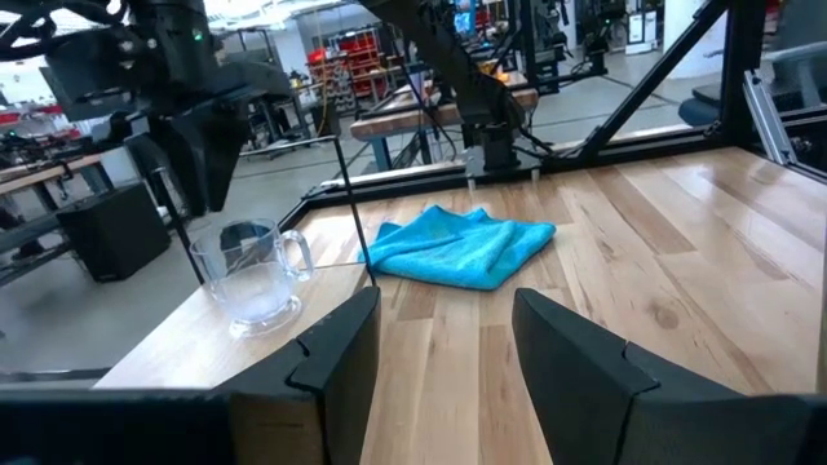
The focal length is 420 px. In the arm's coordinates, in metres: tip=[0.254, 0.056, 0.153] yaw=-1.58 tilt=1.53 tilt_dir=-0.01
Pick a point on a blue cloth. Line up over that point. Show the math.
Blue cloth: pixel (467, 246)
Where the gripper would land: below the picture
Error right in the picture ≈ 0.020 m
Error up in the picture ≈ 0.375 m
Picture right, in the arm's axes = (cos(yaw), sin(yaw)) = (cos(-1.58), sin(-1.58)) = (-0.009, -1.000)
Picture up, in the arm's axes = (-sin(yaw), cos(yaw)) = (1.000, -0.009)
Move = error right · picture right + error up · picture up = 0.020 · (-0.009, -1.000) + 0.375 · (1.000, -0.009) = (0.375, -0.023) m
Goal = tip + move = (0.254, 0.056) + (0.375, -0.023) = (0.629, 0.033) m
Length of the move = √(0.375² + (-0.023)²) = 0.376 m
Lined up already (within 0.02 m)? 0.376 ≥ 0.02, so no
